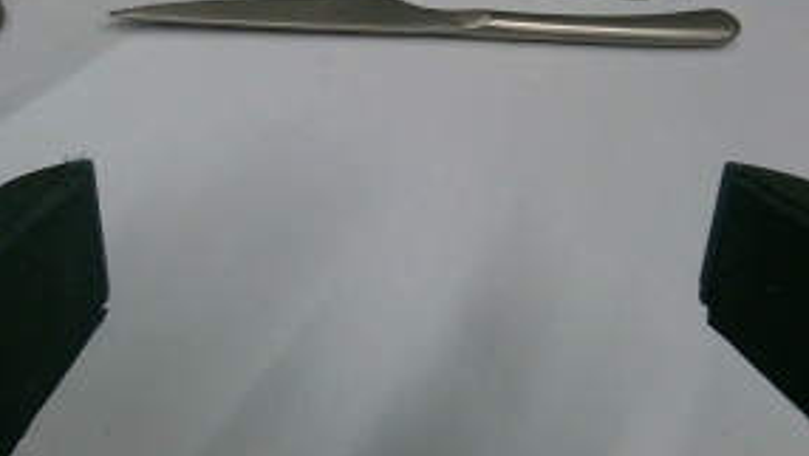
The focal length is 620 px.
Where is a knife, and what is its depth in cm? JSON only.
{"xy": [374, 15], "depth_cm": 22.1}
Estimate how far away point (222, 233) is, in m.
0.161
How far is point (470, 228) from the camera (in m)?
0.173
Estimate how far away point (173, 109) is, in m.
0.186
